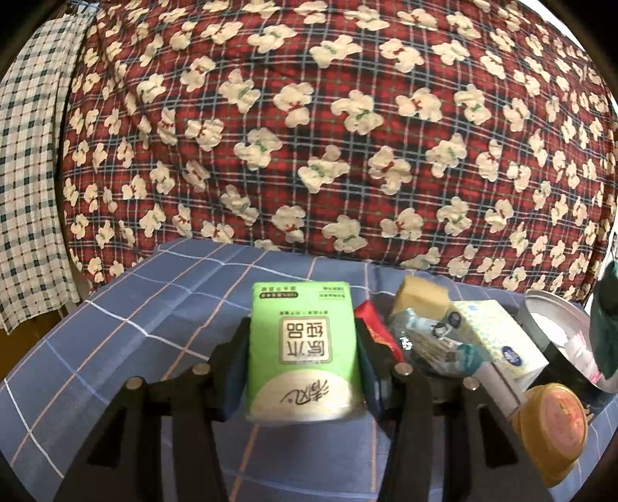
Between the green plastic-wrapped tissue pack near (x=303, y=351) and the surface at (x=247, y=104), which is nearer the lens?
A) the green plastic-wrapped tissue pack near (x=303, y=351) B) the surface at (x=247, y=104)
A
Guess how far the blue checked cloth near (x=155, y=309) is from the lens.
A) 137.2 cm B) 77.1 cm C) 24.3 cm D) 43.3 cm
C
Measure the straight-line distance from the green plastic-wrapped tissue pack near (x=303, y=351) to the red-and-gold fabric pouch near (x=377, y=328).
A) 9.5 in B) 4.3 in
B
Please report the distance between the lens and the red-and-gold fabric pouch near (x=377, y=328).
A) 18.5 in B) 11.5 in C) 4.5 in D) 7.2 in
D
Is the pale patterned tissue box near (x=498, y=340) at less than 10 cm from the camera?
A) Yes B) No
B
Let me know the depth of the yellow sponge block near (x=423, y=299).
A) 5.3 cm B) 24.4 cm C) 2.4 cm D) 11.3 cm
B
